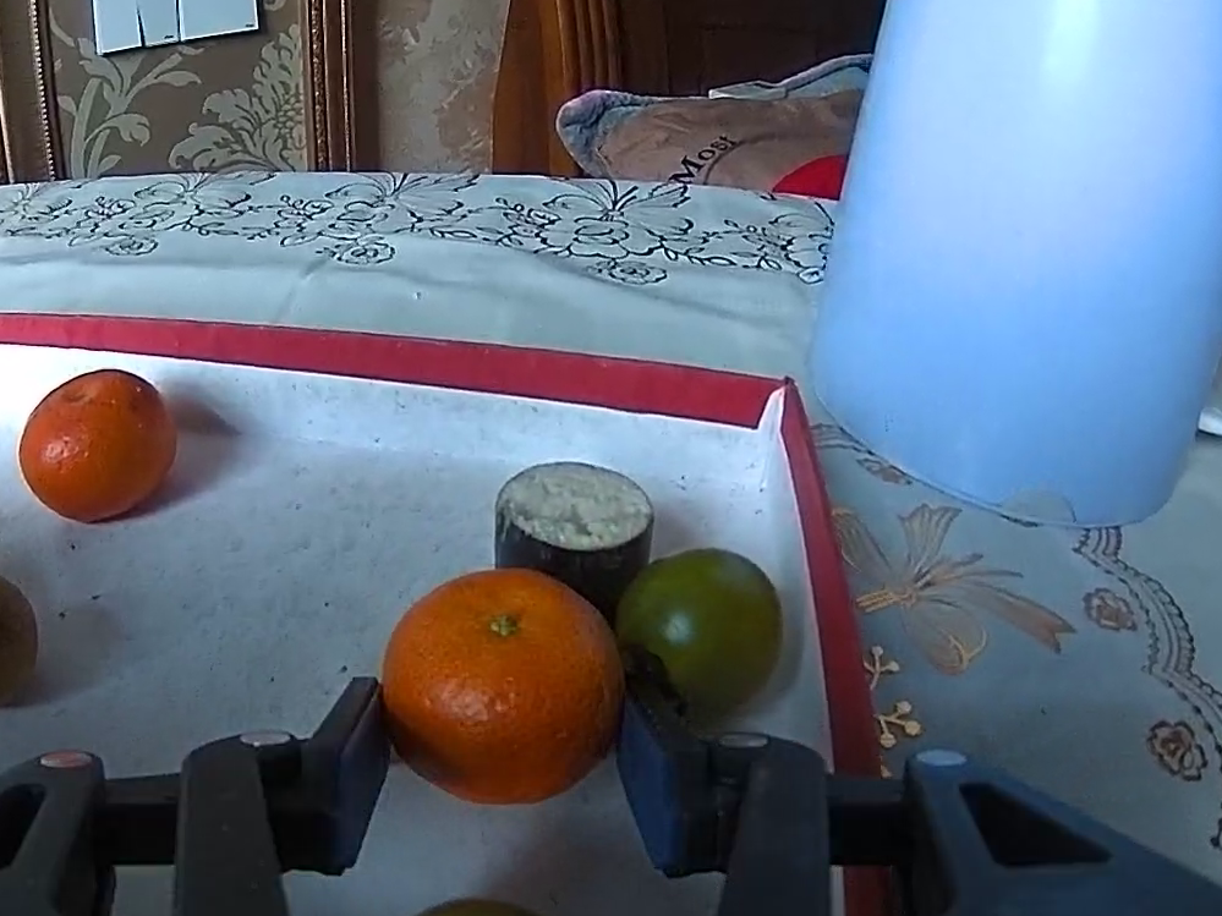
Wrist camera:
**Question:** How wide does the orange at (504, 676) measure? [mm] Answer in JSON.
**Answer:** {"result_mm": 37}

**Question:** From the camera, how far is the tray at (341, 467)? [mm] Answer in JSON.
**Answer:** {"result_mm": 254}

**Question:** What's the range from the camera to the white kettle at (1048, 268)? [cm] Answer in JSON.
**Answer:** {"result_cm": 22.1}

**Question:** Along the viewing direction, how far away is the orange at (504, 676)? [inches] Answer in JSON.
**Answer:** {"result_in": 5.1}

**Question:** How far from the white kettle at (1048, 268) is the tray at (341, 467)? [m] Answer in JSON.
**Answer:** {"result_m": 0.211}

